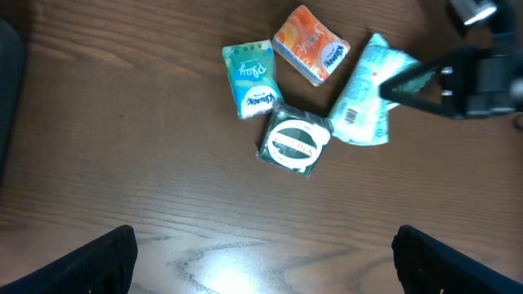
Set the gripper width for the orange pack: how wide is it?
7.3 cm
